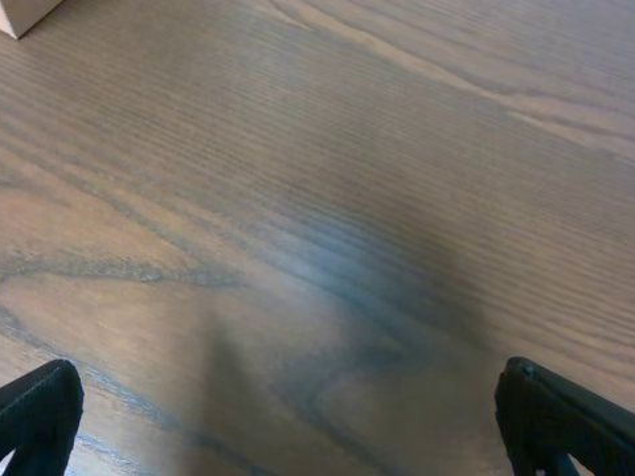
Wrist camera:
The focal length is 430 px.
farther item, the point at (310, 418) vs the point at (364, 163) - the point at (364, 163)
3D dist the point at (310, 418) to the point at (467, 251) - 118 mm
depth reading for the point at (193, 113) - 227 mm
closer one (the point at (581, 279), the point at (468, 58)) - the point at (581, 279)
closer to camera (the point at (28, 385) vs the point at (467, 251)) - the point at (28, 385)
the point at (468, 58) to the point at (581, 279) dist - 163 mm
